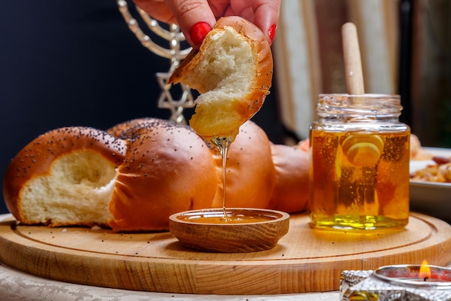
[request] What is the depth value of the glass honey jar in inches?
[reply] 29.3 inches
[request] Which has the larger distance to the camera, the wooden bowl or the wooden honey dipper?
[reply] the wooden honey dipper
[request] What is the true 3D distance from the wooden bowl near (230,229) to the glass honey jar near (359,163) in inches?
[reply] 5.4 inches
